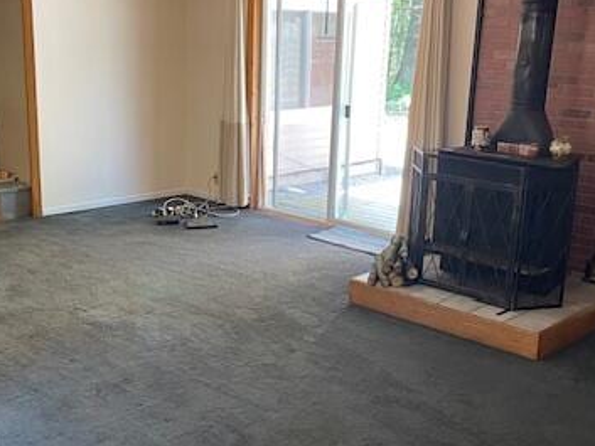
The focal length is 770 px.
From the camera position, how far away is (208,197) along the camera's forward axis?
292 inches

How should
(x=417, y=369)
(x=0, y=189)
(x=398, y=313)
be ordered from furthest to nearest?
(x=0, y=189) → (x=398, y=313) → (x=417, y=369)

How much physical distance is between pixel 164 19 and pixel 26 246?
2653mm

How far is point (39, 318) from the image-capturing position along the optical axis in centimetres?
427

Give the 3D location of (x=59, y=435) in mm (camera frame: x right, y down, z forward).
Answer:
(-955, 854, 3054)

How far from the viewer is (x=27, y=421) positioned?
3152 millimetres

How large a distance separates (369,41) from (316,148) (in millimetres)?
1055

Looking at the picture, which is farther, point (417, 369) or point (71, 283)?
point (71, 283)

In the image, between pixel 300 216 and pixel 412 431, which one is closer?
pixel 412 431

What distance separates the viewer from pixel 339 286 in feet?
16.4

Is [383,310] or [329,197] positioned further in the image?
[329,197]

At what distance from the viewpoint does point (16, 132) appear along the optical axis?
6.67 m

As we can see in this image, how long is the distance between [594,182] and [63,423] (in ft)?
11.5

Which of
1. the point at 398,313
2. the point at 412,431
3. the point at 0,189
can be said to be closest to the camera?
the point at 412,431

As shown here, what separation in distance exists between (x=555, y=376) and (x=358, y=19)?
3466 millimetres

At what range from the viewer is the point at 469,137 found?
18.0 ft

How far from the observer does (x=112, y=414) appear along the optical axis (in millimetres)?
3230

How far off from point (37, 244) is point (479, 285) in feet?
10.6

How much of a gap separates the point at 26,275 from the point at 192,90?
2984mm

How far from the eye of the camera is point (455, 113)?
5.53m

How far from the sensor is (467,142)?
544 cm

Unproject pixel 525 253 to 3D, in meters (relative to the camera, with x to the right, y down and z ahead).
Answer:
(1.24, 0.17, 4.28)

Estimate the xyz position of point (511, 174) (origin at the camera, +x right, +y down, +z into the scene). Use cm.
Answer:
(116, -26, 426)
